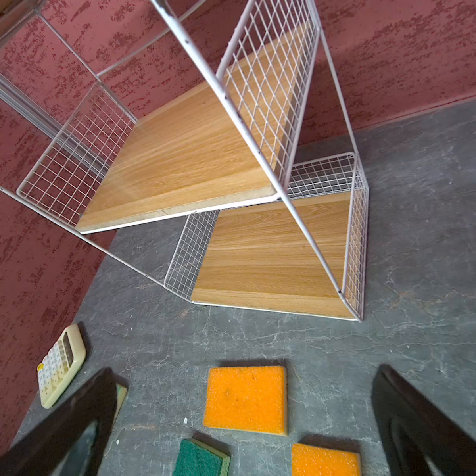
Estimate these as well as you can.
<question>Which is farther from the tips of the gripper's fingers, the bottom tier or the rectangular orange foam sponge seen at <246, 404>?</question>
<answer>bottom tier</answer>
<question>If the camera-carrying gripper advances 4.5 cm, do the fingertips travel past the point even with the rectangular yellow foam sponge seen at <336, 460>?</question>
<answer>No</answer>
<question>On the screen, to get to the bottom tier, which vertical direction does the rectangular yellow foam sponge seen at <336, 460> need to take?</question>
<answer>up</answer>
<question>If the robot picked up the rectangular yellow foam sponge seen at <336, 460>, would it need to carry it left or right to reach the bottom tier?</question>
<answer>left</answer>
